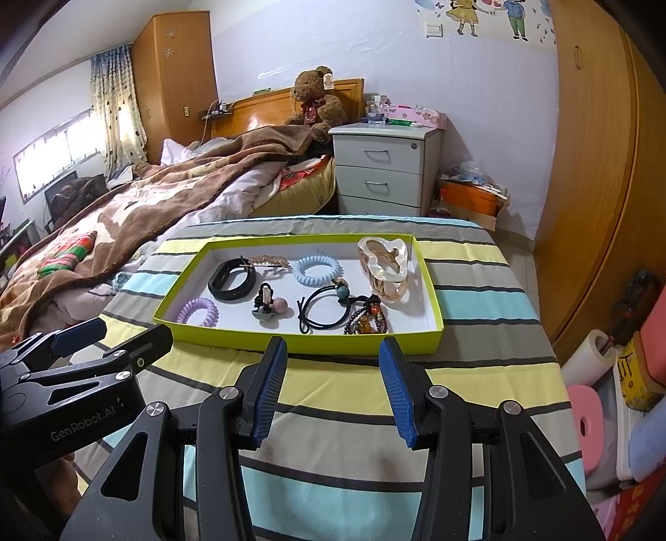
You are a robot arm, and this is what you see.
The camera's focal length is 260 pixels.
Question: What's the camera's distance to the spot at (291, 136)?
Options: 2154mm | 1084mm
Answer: 1084mm

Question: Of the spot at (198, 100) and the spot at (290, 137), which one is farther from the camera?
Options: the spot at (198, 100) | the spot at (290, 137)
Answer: the spot at (198, 100)

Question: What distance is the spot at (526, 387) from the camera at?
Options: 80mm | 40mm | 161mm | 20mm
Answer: 161mm

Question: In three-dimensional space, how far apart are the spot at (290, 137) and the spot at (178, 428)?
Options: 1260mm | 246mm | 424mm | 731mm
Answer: 1260mm

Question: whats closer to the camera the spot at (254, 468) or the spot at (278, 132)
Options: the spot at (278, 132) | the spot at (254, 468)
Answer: the spot at (254, 468)

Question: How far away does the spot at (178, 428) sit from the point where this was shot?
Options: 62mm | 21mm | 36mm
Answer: 62mm

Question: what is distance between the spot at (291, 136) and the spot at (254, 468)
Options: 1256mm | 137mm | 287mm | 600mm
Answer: 1256mm

